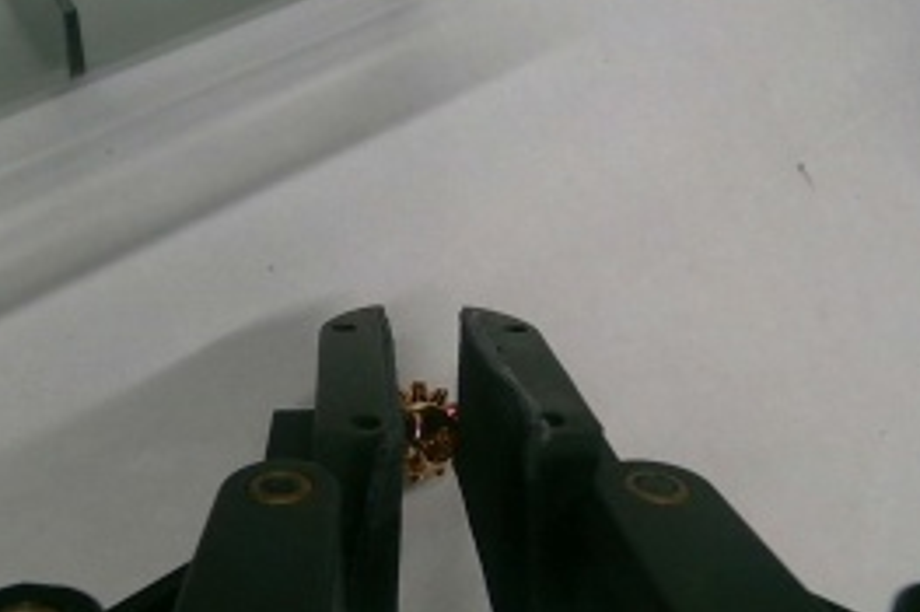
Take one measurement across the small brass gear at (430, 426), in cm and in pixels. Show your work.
Real span ≈ 1.2 cm
Edges: (430, 386), (430, 477)
Span in pixels = 477 - 386 = 91 px
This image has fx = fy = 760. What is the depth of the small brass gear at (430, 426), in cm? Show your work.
Depth = focal length · real span / span in pixels = 760 · 1.2 / 91 = 10.0 cm
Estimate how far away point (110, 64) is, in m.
0.108
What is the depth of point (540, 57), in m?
0.132
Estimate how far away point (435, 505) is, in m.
0.104
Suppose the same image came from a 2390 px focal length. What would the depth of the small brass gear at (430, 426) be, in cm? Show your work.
Depth = focal length · real span / span in pixels = 2390 · 1.2 / 91 = 31.5 cm
